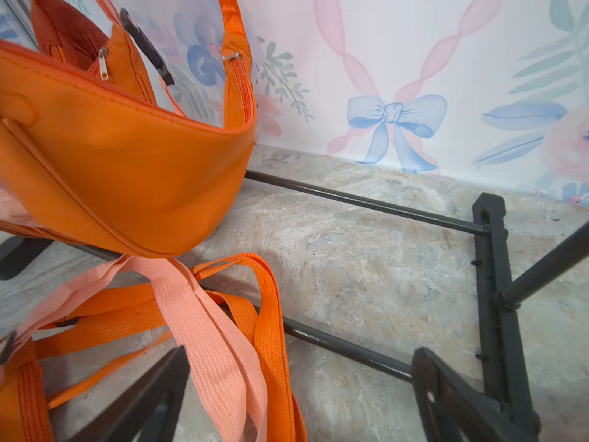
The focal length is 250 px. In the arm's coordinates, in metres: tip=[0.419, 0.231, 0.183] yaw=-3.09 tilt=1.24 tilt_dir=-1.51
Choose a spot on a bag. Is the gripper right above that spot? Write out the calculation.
Bag: pixel (237, 360)
Going straight down, the gripper lands at: (313, 427)
Gap right in the image ~ -0.065 m
Gap up in the image ~ 0.040 m
Image right, in the arm's axes = (cos(yaw), sin(yaw)) = (cos(-3.09), sin(-3.09)) = (-0.999, -0.052)
Image up, in the arm's axes = (-sin(yaw), cos(yaw)) = (0.052, -0.999)
Move = gap right * image right + gap up * image up = -0.065 * (-0.999, -0.052) + 0.040 * (0.052, -0.999) = (0.067, -0.037) m
New position = tip + move = (0.419, 0.231) + (0.067, -0.037) = (0.486, 0.194) m
Length of the move = sqrt(0.067**2 + (-0.037)**2) = 0.077 m
Lined up (within 0.02 m)? 0.077 >= 0.02, so no
